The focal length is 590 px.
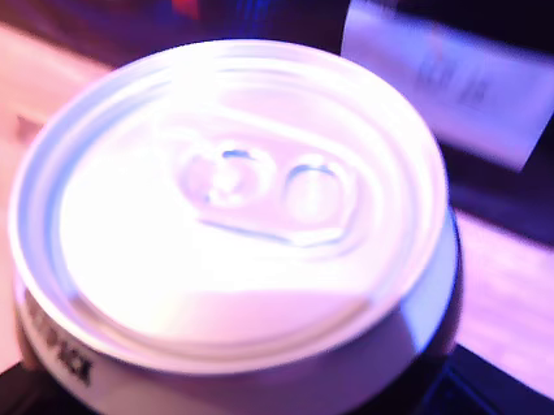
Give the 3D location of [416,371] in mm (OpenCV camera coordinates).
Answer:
(19, 22, 82)

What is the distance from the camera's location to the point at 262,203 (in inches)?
3.34

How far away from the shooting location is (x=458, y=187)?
205 millimetres

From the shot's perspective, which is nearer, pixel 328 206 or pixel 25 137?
pixel 328 206

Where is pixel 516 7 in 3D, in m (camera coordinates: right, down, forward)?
(0.058, -0.049, 0.148)

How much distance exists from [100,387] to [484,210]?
0.166 metres

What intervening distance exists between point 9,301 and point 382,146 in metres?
0.161

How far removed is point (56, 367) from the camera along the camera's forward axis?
76 millimetres

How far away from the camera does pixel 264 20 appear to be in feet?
0.621

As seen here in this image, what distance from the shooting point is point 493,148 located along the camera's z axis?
18.4cm

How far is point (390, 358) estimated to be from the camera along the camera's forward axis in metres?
0.077

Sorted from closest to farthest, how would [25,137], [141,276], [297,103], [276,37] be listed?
[141,276] → [297,103] → [276,37] → [25,137]

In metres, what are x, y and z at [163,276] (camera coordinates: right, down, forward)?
(-0.015, 0.009, 0.076)

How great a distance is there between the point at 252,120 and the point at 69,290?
4.1 centimetres

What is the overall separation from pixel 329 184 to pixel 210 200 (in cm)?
1.8

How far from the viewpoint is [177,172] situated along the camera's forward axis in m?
0.089

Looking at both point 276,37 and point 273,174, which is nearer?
point 273,174

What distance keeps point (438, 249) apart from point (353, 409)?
0.080 ft

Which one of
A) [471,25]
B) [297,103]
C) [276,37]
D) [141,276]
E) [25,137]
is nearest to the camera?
[141,276]

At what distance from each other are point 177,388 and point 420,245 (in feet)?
0.119

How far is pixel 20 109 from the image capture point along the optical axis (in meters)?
0.249

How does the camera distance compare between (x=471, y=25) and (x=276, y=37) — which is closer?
(x=471, y=25)

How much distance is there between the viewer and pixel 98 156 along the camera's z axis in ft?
0.301
